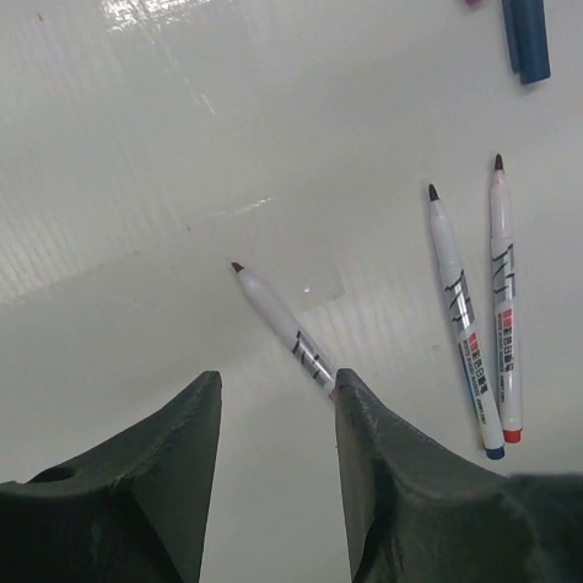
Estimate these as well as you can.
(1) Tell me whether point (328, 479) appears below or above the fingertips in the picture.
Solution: below
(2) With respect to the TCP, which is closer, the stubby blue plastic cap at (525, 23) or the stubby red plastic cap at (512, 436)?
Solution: stubby red plastic cap
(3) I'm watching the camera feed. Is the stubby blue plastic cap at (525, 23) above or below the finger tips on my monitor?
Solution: above
